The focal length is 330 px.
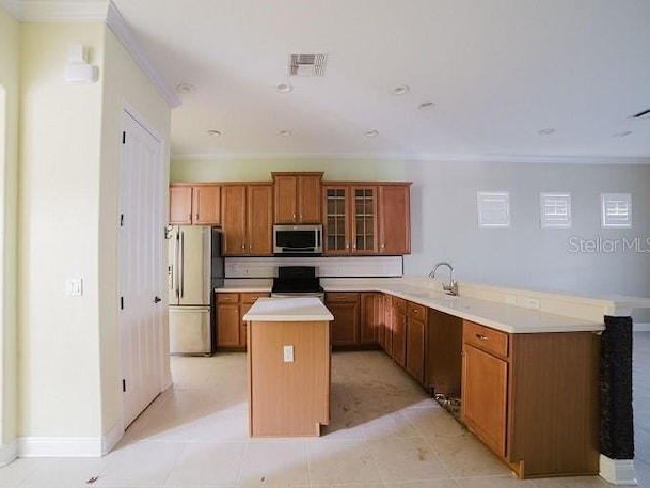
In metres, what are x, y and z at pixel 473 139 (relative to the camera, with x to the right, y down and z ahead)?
(1.99, -1.41, 4.44)

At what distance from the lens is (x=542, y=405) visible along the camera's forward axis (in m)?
1.90

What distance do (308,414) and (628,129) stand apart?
16.4 ft

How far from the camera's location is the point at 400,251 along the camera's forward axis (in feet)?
15.5

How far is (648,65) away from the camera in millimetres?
2723

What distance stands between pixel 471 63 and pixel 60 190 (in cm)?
310

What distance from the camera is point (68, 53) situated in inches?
80.8

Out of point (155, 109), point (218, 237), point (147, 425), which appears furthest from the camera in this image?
point (218, 237)

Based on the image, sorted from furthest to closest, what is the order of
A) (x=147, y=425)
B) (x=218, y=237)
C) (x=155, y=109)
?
(x=218, y=237), (x=155, y=109), (x=147, y=425)

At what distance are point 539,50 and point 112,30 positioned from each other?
9.94 ft

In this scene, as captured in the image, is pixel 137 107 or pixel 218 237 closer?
pixel 137 107

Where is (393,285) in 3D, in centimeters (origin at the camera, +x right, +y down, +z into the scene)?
(97, 59, 467)

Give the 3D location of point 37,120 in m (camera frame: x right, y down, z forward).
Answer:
(-1.82, -0.78, 2.04)

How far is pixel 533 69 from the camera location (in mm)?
2747

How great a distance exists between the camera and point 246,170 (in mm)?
4936

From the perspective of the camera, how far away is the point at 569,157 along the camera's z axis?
17.2 feet

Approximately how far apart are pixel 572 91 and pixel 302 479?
3.91m

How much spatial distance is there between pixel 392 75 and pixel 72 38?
7.60ft

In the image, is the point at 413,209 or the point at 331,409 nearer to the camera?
the point at 331,409

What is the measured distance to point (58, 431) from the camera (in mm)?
2018

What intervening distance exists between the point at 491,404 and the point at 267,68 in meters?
2.93

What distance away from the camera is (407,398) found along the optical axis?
2957mm

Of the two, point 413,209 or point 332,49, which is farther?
point 413,209
